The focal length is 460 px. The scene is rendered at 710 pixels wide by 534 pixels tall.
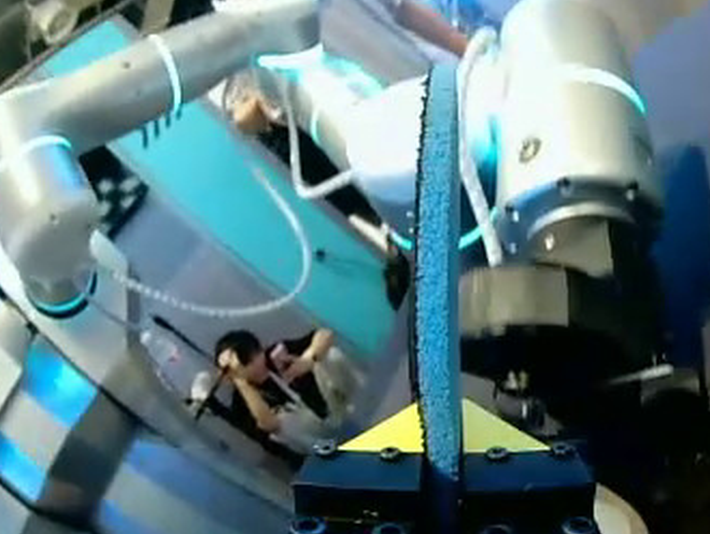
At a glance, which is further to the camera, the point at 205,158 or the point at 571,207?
the point at 205,158

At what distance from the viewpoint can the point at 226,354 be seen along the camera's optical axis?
1882 mm

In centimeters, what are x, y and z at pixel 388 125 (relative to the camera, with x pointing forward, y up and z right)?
(29.7, 9.5, 2.1)

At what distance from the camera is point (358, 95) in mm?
455

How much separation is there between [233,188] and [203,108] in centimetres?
56.4

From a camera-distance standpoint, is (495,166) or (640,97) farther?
(495,166)

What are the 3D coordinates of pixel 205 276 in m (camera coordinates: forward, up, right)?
(2.388, -0.060, -0.821)

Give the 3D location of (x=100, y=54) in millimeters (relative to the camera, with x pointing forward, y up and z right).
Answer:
(2326, 1264, -1693)

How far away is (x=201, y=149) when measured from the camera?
2511mm

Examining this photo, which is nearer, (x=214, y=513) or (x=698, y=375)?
(x=698, y=375)

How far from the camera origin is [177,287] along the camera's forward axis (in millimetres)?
2318

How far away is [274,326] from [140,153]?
1240mm

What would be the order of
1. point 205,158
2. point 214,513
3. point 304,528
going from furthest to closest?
point 205,158
point 214,513
point 304,528

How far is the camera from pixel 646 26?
50.67 inches

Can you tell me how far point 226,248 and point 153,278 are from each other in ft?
1.468

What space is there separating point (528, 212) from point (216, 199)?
2453 millimetres

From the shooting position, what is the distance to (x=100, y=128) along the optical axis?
43.9 cm

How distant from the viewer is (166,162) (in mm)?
2400

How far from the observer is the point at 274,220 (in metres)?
2.591

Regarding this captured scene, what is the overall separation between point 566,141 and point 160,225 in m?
2.468

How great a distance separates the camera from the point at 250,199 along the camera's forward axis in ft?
8.406

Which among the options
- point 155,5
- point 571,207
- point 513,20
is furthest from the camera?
point 155,5

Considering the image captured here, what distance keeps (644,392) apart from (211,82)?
555 millimetres
